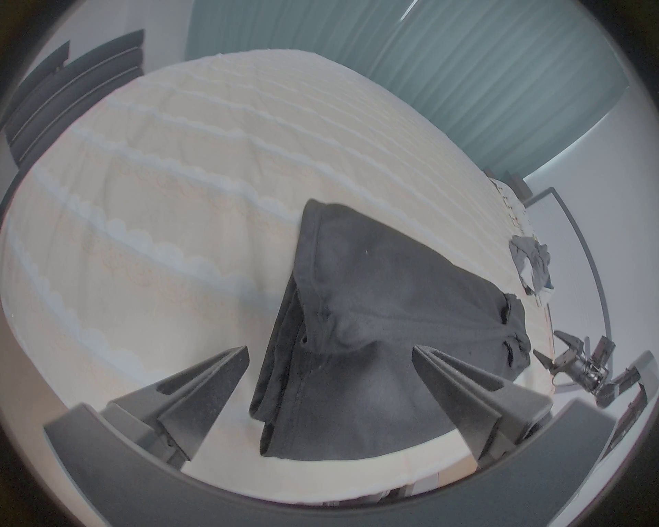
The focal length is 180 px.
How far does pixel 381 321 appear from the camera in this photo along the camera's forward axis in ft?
0.400

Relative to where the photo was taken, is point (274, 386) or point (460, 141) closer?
point (274, 386)

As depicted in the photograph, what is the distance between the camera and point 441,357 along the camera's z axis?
0.073 m

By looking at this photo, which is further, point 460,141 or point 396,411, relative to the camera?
point 460,141

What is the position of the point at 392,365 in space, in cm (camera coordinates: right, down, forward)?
(5.0, 8.1, 12.4)

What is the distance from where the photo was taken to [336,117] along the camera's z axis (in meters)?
0.269

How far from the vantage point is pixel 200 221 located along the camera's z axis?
115 millimetres

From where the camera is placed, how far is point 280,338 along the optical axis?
0.105 metres

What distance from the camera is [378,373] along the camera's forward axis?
118mm

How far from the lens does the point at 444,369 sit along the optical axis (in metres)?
0.063

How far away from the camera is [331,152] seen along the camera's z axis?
0.693ft

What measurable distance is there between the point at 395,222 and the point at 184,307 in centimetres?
22.2

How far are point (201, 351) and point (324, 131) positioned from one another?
29.7cm

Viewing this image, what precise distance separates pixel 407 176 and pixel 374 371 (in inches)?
11.78

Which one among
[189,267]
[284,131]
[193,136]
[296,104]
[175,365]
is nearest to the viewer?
[175,365]

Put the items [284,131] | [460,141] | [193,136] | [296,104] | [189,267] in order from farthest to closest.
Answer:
[460,141] > [296,104] > [284,131] > [193,136] > [189,267]

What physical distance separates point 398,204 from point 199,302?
0.244 m

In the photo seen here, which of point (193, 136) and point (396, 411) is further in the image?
point (193, 136)

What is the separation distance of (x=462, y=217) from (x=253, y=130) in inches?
16.50

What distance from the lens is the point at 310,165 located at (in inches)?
7.25

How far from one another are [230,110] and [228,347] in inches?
10.97

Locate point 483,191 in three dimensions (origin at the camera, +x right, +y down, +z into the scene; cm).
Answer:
(70.9, -33.0, 61.9)

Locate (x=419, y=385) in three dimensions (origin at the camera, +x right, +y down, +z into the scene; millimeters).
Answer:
(84, 112, 133)
